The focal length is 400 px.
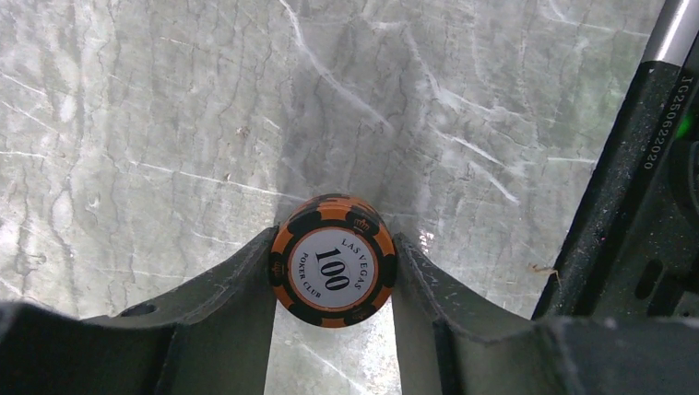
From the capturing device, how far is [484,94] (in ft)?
0.466

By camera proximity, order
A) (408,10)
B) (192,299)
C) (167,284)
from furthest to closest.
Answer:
(167,284) > (408,10) > (192,299)

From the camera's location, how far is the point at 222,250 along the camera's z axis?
156 mm

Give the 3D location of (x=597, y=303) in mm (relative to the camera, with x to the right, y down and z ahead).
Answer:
(95, 40, 150)

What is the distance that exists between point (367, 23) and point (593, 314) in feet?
0.452

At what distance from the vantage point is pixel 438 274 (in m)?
0.101

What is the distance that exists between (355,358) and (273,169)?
84 mm

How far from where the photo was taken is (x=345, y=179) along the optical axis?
0.489ft

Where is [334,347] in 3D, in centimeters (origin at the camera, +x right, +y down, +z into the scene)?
(-0.6, 6.1, 16.4)

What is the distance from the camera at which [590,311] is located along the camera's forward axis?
0.152 m

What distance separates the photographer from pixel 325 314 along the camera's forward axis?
0.123 m

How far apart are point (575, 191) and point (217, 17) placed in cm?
14.6

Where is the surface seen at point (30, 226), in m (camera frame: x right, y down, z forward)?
(-0.124, 0.011, 0.154)

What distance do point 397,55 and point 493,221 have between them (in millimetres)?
72

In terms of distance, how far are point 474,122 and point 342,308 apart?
0.265 ft

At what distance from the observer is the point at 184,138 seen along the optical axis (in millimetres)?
147

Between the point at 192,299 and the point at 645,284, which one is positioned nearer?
the point at 192,299

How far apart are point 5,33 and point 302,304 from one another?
0.470ft

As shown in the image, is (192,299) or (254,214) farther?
(254,214)

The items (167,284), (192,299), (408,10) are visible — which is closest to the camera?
(192,299)

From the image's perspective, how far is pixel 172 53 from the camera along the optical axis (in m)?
0.140

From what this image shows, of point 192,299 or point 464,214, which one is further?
point 464,214

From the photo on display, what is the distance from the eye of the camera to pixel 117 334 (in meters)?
0.033
